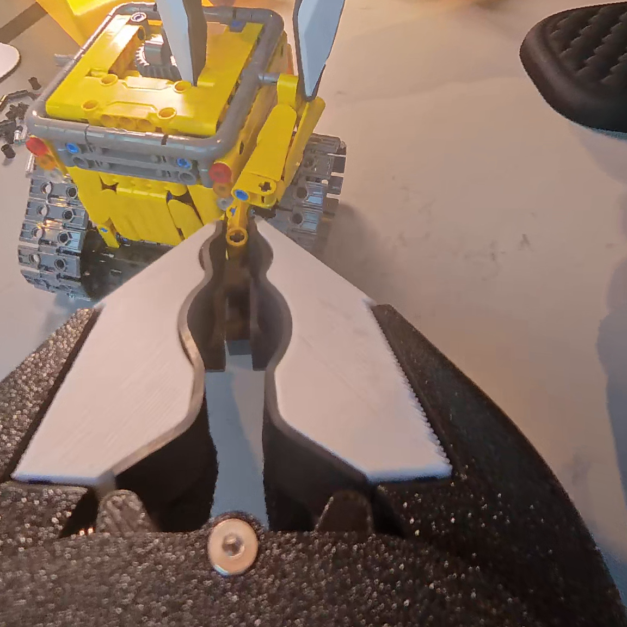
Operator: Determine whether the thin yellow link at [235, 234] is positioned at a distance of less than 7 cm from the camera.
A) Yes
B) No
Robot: B) No
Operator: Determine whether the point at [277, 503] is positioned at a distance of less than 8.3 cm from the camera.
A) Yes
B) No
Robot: B) No
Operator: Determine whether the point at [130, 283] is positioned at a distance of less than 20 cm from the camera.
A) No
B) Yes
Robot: B) Yes
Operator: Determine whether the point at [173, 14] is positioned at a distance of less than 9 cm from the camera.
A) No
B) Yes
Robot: A) No
